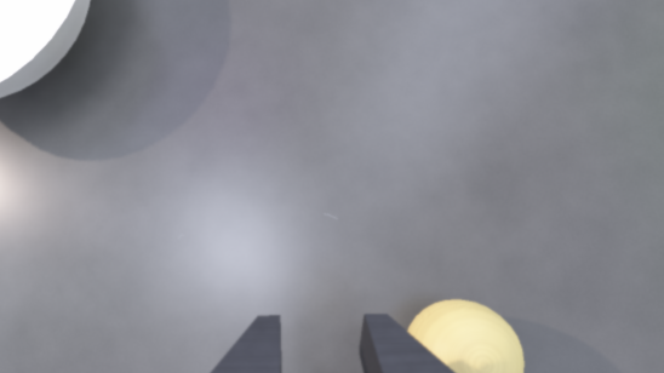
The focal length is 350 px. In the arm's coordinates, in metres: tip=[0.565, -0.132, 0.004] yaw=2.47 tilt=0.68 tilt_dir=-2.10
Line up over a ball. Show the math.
Ball: pixel (473, 346)
Where the gripper would land if it went straight down: (322, 314)
Gap right in the image ≈ 0.052 m
Gap up in the image ≈ -0.009 m
Image right, in the arm's axes = (cos(yaw), sin(yaw)) = (cos(2.47), sin(2.47)) = (-0.783, 0.622)
Image up, in the arm's axes = (-sin(yaw), cos(yaw)) = (-0.622, -0.783)
Move = gap right · image right + gap up · image up = 0.052 · (-0.783, 0.622) + (-0.009) · (-0.622, -0.783) = (-0.035, 0.039) m
Target = tip + move = (0.565, -0.132) + (-0.035, 0.039) = (0.530, -0.093) m
Distance to move = √((-0.035)² + 0.039²) = 0.052 m
Lined up already (within 0.02 m)? 0.052 ≥ 0.02, so no
